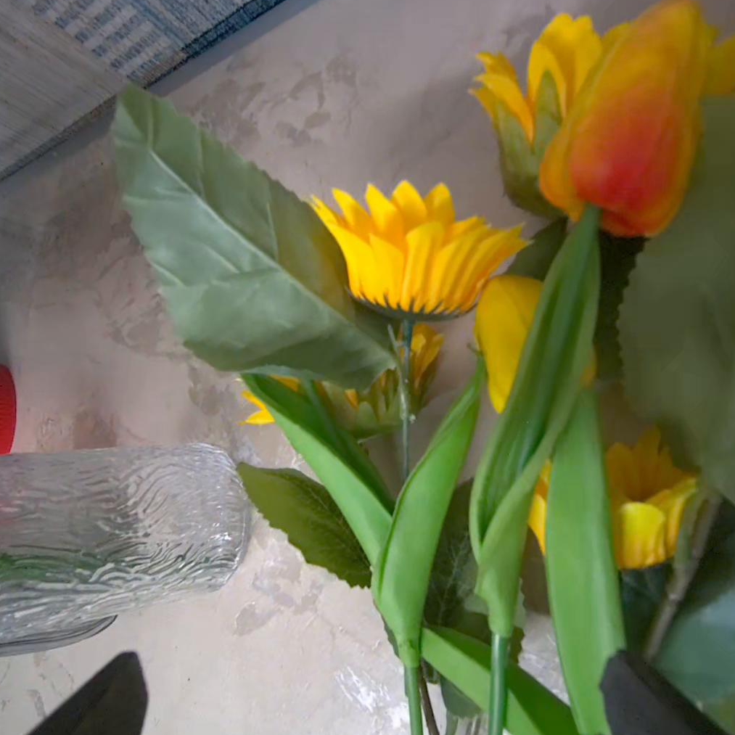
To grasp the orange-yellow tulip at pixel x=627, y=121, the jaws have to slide right.
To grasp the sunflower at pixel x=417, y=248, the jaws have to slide right.
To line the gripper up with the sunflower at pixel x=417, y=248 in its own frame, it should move 11 millimetres right and 63 millimetres up.
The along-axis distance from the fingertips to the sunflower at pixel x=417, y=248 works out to 85 millimetres.
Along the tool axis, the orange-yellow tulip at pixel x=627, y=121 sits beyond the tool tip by 59 millimetres.
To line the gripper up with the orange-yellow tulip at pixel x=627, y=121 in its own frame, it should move 54 millimetres right and 92 millimetres up.
